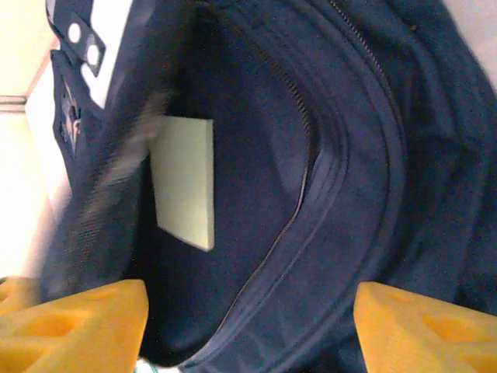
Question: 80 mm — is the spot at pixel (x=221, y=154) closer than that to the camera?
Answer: No

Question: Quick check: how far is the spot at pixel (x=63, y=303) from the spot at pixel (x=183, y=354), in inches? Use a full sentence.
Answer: A string stretched from the spot at pixel (x=63, y=303) to the spot at pixel (x=183, y=354) would measure 6.4 in.

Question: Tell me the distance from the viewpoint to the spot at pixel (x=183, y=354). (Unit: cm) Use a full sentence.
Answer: Measured from the camera, the spot at pixel (x=183, y=354) is 21.1 cm away.

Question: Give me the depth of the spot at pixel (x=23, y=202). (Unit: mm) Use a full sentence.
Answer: The spot at pixel (x=23, y=202) sits 672 mm from the camera.

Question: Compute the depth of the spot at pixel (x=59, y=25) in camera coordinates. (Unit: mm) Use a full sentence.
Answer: The depth of the spot at pixel (x=59, y=25) is 244 mm.

